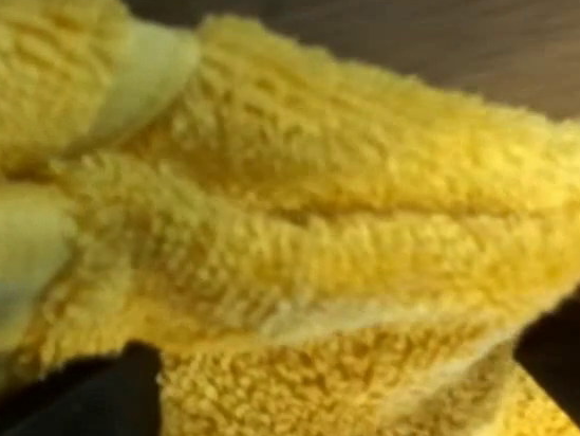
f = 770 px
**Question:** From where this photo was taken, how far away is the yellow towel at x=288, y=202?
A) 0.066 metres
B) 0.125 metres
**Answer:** B

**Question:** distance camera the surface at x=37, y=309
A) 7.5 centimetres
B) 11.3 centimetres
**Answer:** B

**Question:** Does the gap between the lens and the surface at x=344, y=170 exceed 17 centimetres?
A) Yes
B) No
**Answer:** B

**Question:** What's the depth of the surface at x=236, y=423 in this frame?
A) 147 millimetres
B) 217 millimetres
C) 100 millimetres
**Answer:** A

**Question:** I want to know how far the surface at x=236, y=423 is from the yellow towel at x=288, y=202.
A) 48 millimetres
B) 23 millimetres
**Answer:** A

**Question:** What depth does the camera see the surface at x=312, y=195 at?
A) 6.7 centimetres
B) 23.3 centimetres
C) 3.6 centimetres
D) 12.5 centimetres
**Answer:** D

